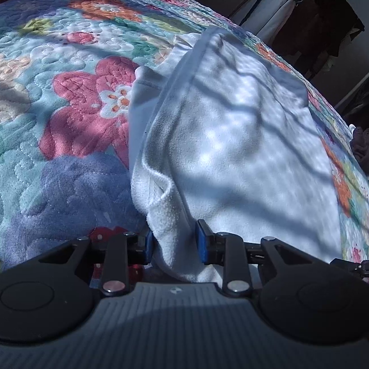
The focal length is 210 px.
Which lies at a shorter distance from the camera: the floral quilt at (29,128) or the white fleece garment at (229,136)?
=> floral quilt
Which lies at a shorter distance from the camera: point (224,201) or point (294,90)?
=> point (224,201)
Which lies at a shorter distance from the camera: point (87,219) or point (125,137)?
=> point (87,219)
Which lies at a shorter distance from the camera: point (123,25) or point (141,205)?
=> point (141,205)
